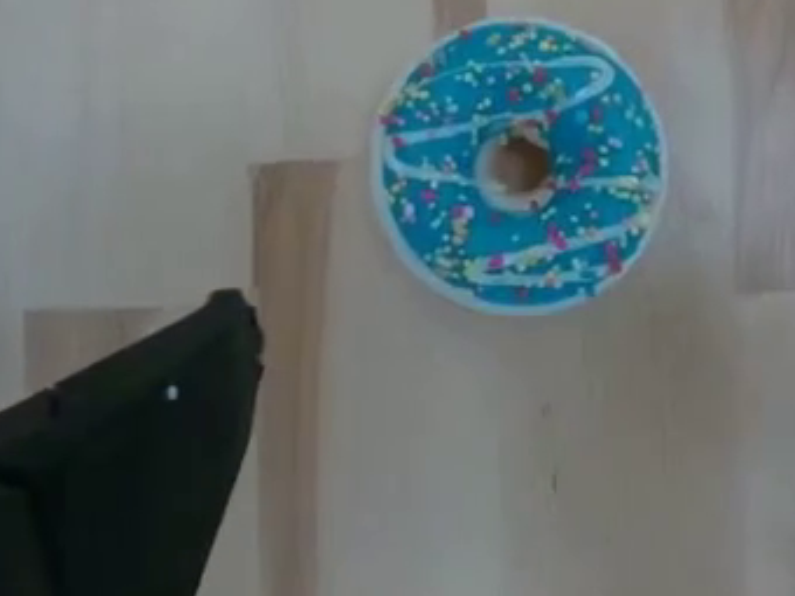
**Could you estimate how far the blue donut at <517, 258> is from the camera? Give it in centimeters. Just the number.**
12.0

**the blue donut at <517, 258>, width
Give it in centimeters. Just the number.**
4.7

